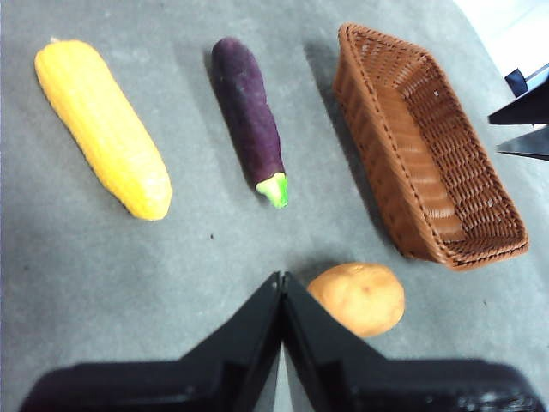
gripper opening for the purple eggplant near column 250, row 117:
4 centimetres
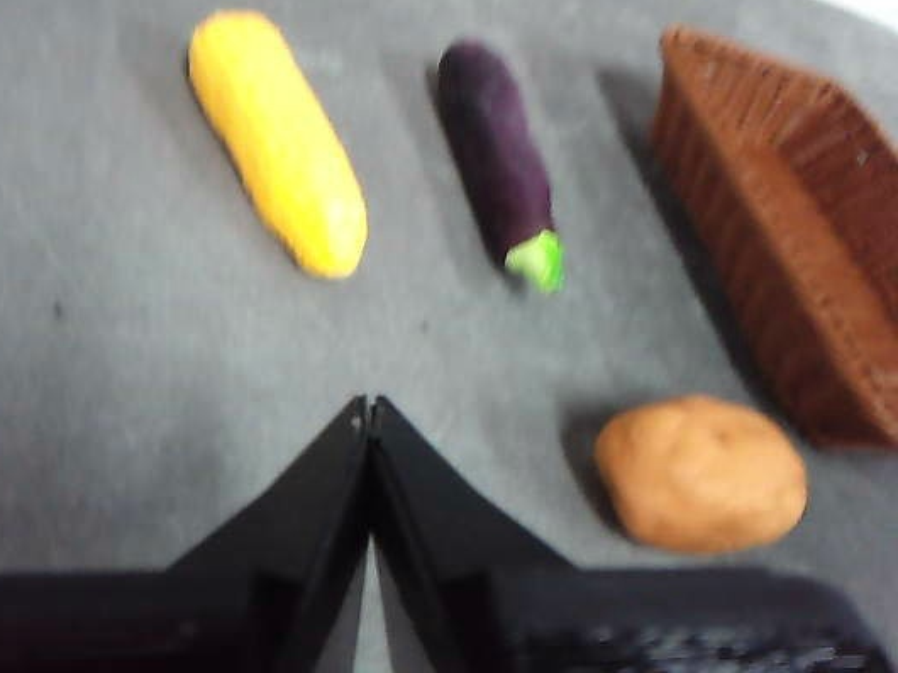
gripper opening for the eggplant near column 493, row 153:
4 centimetres
